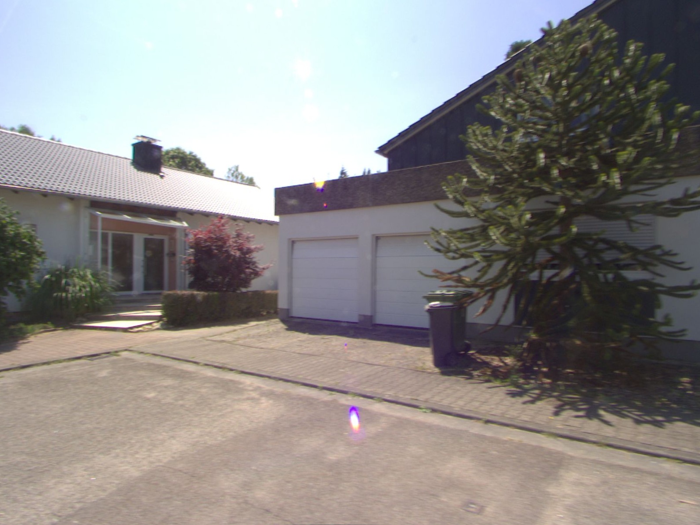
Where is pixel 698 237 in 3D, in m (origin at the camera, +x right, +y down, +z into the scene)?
(5.49, -0.37, 7.06)

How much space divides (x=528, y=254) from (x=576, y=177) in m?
2.21

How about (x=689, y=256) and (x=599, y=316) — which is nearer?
(x=599, y=316)

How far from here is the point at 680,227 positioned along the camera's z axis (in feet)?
23.6

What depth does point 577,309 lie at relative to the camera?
251 inches

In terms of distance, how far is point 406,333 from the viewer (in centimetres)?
967

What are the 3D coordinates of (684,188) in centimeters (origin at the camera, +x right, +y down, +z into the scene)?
(536, -115, 717)

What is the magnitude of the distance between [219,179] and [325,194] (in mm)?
14528

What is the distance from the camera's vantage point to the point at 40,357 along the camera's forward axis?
7309 millimetres

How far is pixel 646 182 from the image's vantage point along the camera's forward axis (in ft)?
21.3

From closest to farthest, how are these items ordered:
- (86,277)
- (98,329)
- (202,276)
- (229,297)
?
1. (98,329)
2. (86,277)
3. (229,297)
4. (202,276)

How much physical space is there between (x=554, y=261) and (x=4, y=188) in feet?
43.5

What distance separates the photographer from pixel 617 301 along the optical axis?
6.17m

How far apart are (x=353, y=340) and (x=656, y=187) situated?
5.68 m

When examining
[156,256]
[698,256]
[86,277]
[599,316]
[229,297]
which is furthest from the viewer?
[156,256]

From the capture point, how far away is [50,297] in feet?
35.8

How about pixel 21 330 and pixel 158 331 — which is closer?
pixel 21 330

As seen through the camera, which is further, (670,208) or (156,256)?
(156,256)

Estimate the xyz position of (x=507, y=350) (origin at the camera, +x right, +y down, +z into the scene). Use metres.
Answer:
(2.85, 1.55, 7.93)

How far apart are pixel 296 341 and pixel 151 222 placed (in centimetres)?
736

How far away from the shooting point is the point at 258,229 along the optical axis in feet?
64.2

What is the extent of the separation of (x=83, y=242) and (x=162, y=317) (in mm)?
3765

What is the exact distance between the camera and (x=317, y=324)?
11265 mm
